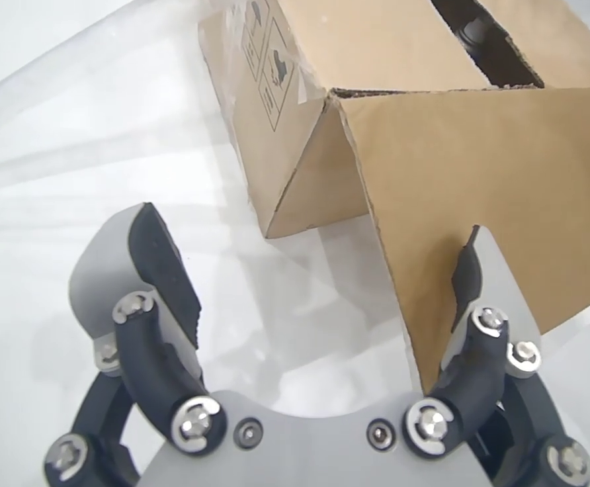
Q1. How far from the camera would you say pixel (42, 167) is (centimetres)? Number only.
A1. 24.2

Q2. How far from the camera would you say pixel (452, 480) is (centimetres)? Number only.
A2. 5.4

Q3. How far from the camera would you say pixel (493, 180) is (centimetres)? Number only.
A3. 13.7

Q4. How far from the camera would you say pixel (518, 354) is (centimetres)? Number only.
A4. 7.7

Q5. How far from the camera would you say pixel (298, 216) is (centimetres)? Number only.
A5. 23.7

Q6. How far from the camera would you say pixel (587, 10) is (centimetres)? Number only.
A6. 246.8

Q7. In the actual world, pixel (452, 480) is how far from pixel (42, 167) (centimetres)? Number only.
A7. 30.7

